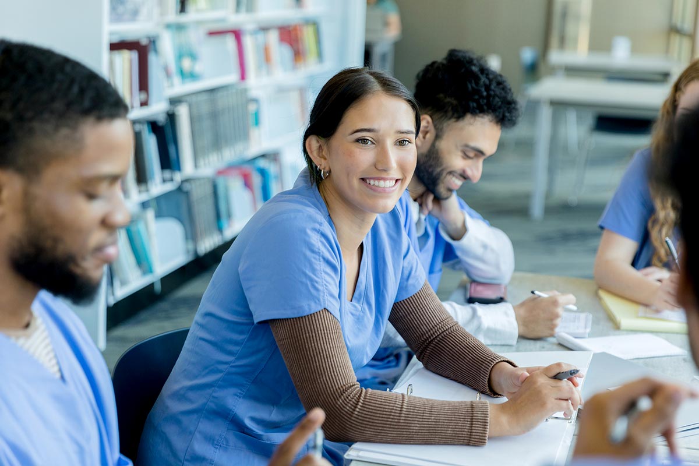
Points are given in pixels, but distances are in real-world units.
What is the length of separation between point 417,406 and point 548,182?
16.3 feet

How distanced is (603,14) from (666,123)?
6.98m

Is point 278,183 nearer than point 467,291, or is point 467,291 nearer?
point 467,291

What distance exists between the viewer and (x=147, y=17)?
3.24 m

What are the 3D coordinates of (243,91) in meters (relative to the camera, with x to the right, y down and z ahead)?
(-0.59, -0.78, 4.06)

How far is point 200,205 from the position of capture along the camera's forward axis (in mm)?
3785

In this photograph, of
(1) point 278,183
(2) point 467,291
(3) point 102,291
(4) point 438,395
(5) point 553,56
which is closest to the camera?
(4) point 438,395

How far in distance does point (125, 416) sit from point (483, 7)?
311 inches

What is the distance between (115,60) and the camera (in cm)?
298

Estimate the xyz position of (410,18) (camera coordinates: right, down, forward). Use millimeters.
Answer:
(714, -2511, 8609)

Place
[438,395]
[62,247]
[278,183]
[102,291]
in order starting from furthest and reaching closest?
[278,183] → [102,291] → [438,395] → [62,247]

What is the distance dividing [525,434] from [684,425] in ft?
0.89

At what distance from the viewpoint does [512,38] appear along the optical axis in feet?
27.6

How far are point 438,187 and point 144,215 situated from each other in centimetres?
184

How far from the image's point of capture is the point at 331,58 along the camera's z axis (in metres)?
5.20

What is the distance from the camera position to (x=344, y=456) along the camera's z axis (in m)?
1.13

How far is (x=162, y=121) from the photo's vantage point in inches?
134

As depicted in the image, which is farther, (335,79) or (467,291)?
(467,291)

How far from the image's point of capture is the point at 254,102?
4.23 meters

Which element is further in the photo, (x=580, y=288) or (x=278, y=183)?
(x=278, y=183)

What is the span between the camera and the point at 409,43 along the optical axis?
8.66 meters

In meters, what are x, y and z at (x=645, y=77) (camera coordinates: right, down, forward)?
(2.41, -1.27, 5.96)

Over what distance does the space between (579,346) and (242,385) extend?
28.9 inches
